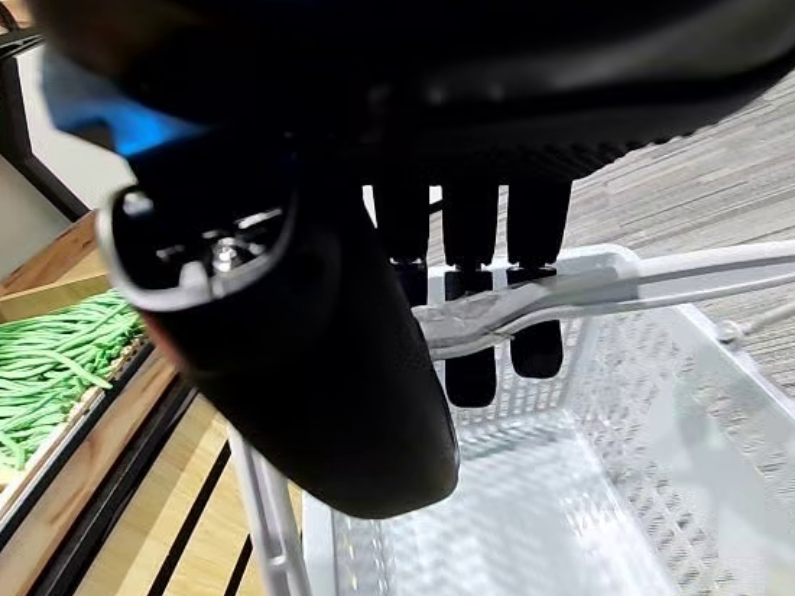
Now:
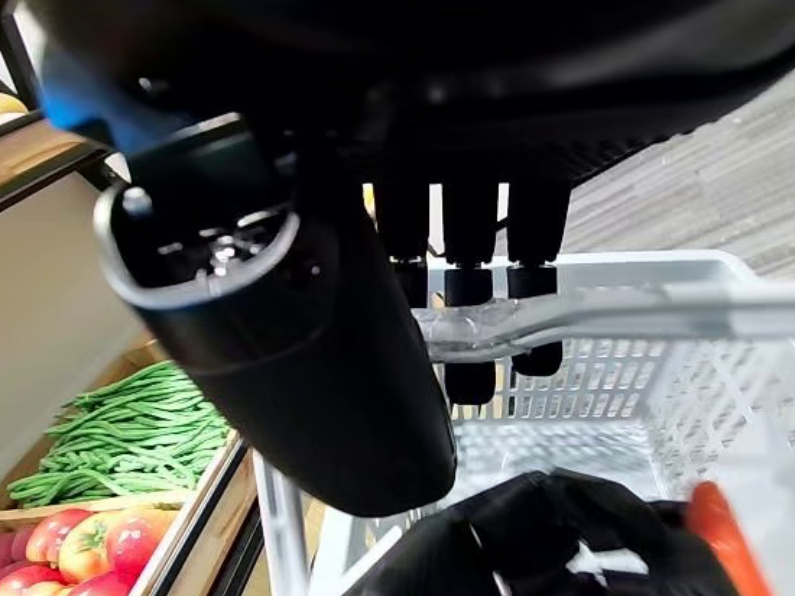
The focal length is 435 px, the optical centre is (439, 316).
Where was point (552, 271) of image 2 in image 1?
on the gripper
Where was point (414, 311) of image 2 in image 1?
on the gripper
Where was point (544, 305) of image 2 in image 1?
moved
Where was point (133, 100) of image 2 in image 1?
on the gripper
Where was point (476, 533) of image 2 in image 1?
moved
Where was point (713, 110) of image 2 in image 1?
on the gripper
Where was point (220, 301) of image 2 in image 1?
on the gripper
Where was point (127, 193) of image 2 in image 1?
on the gripper
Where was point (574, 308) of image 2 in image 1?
moved
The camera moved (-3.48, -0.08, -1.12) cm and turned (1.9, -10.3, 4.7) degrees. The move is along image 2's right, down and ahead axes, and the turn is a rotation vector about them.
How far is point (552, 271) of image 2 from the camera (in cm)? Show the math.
Match in image 1: it moves with the camera, so can't triangulate
Estimated depth ≈ 13.3 cm
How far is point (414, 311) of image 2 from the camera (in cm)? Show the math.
Match in image 1: it moves with the camera, so can't triangulate
Estimated depth ≈ 11.5 cm
